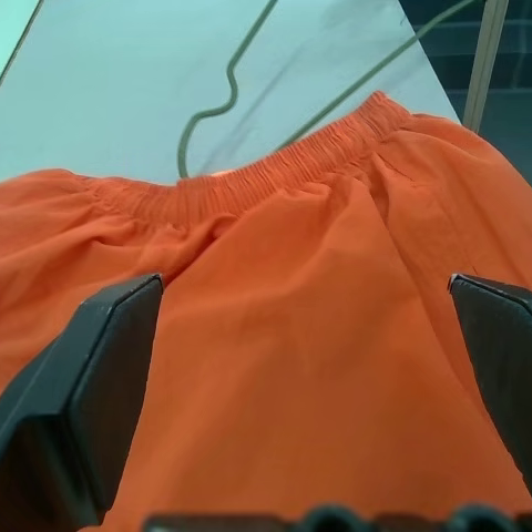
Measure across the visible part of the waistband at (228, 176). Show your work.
Physical span ≈ 17.2 cm
Edge pixels: (113, 210), (400, 126)
Span in the image = √((400 − 113)² + (210 − 126)²) = 299 px
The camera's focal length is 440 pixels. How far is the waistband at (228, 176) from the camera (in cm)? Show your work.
Distance = focal length × physical span ÷ span in the image = 440 × 17.2 ÷ 299 = 25.3 cm
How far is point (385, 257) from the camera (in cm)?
19.1
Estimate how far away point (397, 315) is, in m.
0.177
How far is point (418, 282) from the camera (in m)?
0.190
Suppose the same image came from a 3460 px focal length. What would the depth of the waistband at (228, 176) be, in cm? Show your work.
Distance = focal length × physical span ÷ span in the image = 3460 × 17.2 ÷ 299 = 199.0 cm
